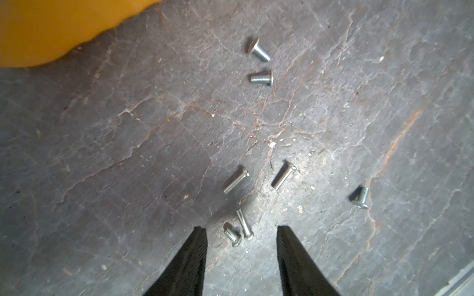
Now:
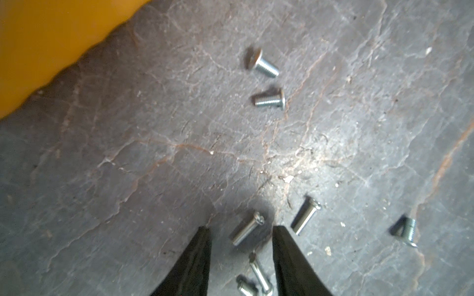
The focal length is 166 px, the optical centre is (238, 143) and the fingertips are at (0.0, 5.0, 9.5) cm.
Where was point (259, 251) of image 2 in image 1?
[244, 203]
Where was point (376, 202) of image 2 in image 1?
[339, 172]
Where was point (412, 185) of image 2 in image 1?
[367, 161]
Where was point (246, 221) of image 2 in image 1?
[235, 176]
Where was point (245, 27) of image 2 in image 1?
[247, 21]
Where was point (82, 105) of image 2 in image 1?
[112, 63]
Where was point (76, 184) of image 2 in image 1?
[97, 128]
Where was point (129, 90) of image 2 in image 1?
[152, 57]
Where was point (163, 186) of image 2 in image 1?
[170, 138]
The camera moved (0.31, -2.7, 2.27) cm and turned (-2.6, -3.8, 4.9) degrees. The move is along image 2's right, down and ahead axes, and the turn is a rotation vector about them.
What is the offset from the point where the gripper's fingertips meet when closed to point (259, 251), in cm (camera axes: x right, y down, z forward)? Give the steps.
Same point in image 1: (244, 203)
Lens distortion: small
With the camera's turn undone = (244, 203) rotated by (2.6, 3.8, -4.9) degrees = (260, 194)
Parallax in y = 194 - 251 = -57 px
Pixels from centre = 194 - 143 = 51 px
Depth = (focal length * move down - pixels from centre * move ahead) / parallax = (166 * (-2.7) - 51 * 2.27) / (-57) = (-448.2 - 115.77) / (-57) = -563.97 / (-57) = 9.9 cm
Right of the camera: about 1.2 cm
Down from the camera: about 6.1 cm
From the fingertips = (right, down, depth) - fingertips = (1.2, 6.1, 9.9) - (0.0, 5.0, 9.5) = (1.2, 1.1, 0.4) cm
Between the fingers? maybe
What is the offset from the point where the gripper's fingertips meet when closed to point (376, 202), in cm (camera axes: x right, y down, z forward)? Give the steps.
Same point in image 1: (339, 172)
Lens distortion: small
With the camera's turn undone = (339, 172) rotated by (2.6, 3.8, -4.9) degrees = (356, 156)
Parallax in y = 156 - 202 = -46 px
Pixels from centre = 156 - 143 = 13 px
Depth = (focal length * move down - pixels from centre * move ahead) / parallax = (166 * (-2.7) - 13 * 2.27) / (-46) = (-448.2 - 29.51) / (-46) = -477.71 / (-46) = 10.4 cm
Right of the camera: about 8.6 cm
Down from the camera: about 3.5 cm
From the fingertips = (right, down, depth) - fingertips = (8.6, 3.5, 10.4) - (0.0, 5.0, 9.5) = (8.6, -1.5, 0.9) cm
Between the fingers? no
